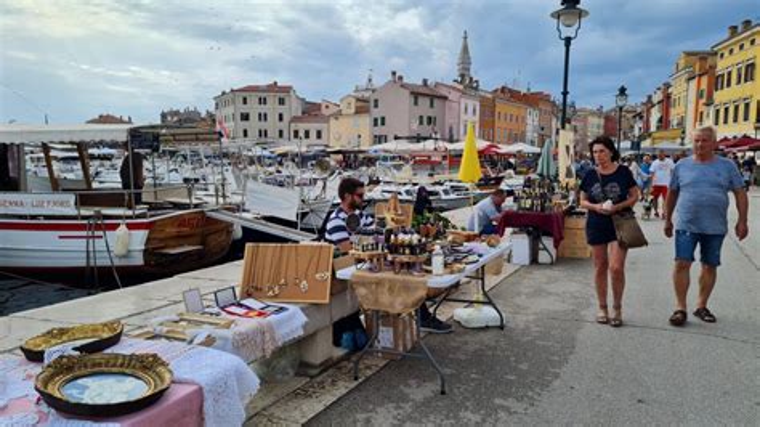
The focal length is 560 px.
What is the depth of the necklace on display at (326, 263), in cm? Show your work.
Endpoints: (322, 243), (323, 279)
Actual size ~ 28.4 cm
Size in pixels = sqrt((323 - 322)**2 + (279 - 243)**2) = 36 px
Distance from the camera = focal length * actual size / size in pixels = 560 * 28.4 / 36 = 441.8 cm
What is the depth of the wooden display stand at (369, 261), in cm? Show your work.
Endpoints: (351, 254), (388, 254)
Actual size ~ 28.8 cm
Size in pixels = 388 - 351 = 37 px
Distance from the camera = focal length * actual size / size in pixels = 560 * 28.8 / 37 = 435.9 cm
